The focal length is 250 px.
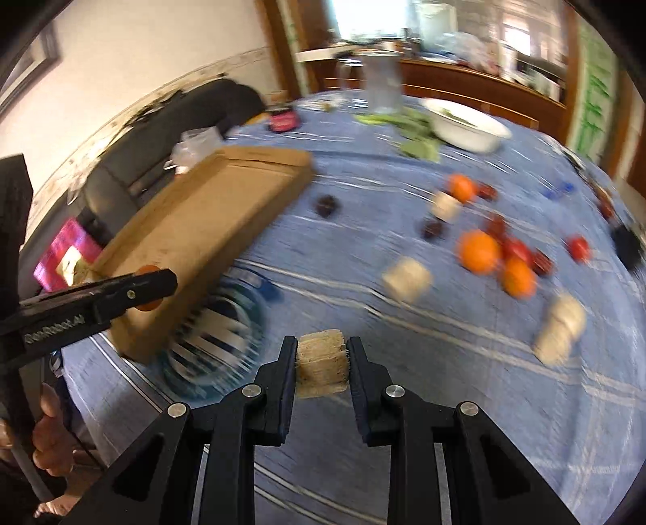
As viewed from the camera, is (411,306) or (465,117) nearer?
(411,306)

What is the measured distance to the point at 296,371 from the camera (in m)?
0.10

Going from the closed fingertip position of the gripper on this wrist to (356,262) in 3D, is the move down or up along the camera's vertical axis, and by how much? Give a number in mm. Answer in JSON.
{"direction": "up", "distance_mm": 51}

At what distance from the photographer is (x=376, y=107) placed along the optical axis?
0.38 metres

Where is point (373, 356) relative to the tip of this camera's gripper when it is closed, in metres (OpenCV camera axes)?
(0.038, 0.020, 0.040)

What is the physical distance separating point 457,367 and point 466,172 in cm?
25.7

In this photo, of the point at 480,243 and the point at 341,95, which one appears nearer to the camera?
the point at 480,243

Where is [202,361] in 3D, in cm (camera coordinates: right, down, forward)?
(-10.0, 7.1, 18.8)

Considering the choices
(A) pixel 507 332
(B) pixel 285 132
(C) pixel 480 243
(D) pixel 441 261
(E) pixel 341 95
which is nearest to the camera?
(A) pixel 507 332

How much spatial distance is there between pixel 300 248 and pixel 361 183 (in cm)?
12.1

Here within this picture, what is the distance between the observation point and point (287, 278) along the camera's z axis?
22.3 cm

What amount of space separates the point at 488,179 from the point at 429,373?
0.27 meters

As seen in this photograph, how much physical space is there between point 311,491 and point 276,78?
68.45 inches

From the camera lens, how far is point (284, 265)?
0.23 meters

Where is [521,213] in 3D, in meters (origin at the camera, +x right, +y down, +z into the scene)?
(0.246, -0.079, 0.220)

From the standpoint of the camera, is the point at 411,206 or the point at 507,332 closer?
the point at 507,332

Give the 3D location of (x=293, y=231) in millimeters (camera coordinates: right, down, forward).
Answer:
(-27, -50, 258)

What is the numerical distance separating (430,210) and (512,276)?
116 mm

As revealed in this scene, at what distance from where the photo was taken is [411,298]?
0.587ft

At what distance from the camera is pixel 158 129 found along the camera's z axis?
82.7 cm

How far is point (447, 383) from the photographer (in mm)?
146

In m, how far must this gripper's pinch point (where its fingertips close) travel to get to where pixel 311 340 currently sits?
0.02

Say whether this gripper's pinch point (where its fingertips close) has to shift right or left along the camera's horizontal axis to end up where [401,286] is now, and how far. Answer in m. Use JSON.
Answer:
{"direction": "right", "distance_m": 0.059}

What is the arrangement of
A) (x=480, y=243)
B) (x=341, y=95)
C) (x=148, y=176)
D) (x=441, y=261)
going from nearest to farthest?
(x=480, y=243) < (x=441, y=261) < (x=341, y=95) < (x=148, y=176)

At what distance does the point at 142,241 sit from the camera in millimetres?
311

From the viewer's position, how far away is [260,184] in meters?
0.32

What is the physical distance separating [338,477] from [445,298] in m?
0.16
